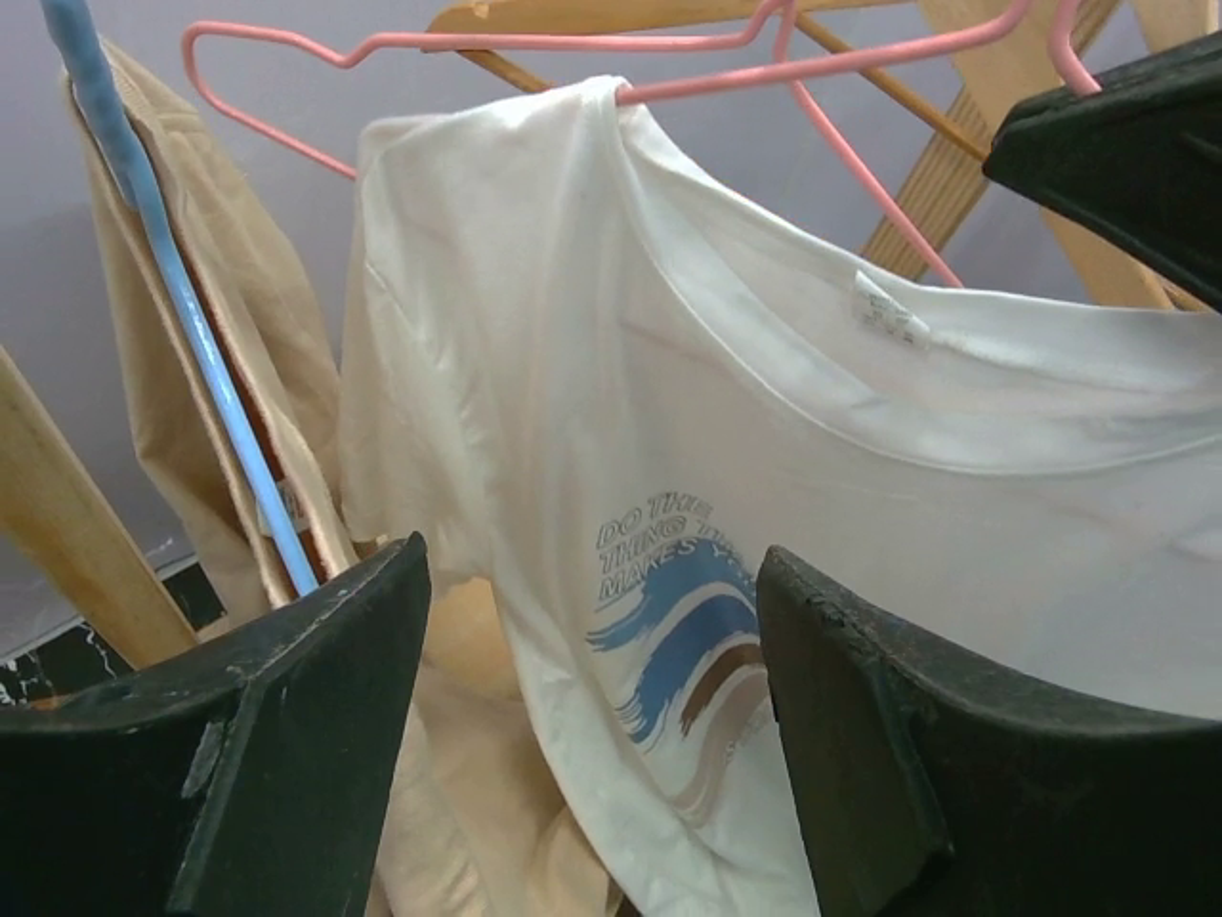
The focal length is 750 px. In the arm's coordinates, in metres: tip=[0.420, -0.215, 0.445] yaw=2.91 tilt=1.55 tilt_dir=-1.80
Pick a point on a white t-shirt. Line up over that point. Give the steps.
White t-shirt: at (728, 348)
Where the gripper would land: (494, 856)
Error right in the image ≈ 0.041 m
Error up in the image ≈ 0.083 m
Image right, in the arm's axes = (cos(yaw), sin(yaw)) = (cos(2.91), sin(2.91)) = (-0.973, 0.230)
Image up, in the arm's axes = (-sin(yaw), cos(yaw)) = (-0.230, -0.973)
Move = error right × image right + error up × image up = 0.041 × (-0.973, 0.230) + 0.083 × (-0.230, -0.973) = (-0.059, -0.071) m
New position = tip + move = (0.420, -0.215) + (-0.059, -0.071) = (0.361, -0.286) m
Distance to move = √((-0.059)² + (-0.071)²) = 0.092 m
Already lined up (within 0.02 m)? 0.092 ≥ 0.02, so no
